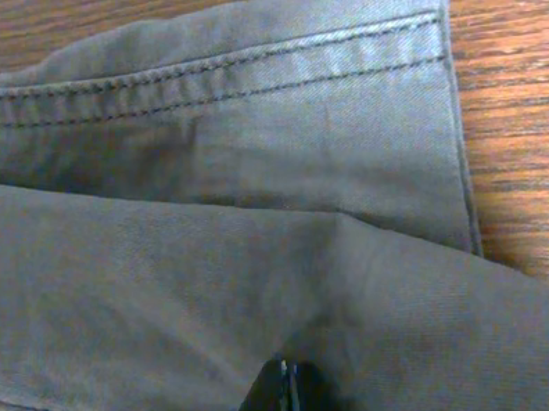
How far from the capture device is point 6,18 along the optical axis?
133mm

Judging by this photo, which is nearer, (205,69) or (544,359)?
(544,359)

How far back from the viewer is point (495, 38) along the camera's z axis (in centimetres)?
9.2

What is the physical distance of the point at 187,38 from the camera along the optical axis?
111 millimetres

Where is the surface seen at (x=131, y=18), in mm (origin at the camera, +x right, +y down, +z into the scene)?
(-37, -49, 120)

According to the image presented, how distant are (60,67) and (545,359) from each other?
0.432 ft

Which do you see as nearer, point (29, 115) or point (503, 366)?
point (503, 366)

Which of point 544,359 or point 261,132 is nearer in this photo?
point 544,359

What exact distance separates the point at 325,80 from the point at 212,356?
71mm

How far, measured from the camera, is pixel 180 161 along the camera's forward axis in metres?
0.115

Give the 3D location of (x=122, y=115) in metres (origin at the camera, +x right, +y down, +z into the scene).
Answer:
(-0.039, -0.023, 0.117)

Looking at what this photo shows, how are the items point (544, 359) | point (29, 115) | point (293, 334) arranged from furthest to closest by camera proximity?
point (29, 115), point (293, 334), point (544, 359)

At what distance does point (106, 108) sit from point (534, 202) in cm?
10.3

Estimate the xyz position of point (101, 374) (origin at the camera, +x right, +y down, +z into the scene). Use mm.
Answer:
(-46, 45, 119)

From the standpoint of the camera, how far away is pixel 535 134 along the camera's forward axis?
89 mm

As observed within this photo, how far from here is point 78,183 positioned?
0.125 metres

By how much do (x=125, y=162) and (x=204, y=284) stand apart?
0.039m

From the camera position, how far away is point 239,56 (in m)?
0.106

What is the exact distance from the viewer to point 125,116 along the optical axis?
11.7cm

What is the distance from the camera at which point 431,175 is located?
94mm

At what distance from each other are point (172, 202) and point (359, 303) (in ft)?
0.174

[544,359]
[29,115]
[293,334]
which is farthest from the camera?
[29,115]

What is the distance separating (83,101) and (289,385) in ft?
0.290
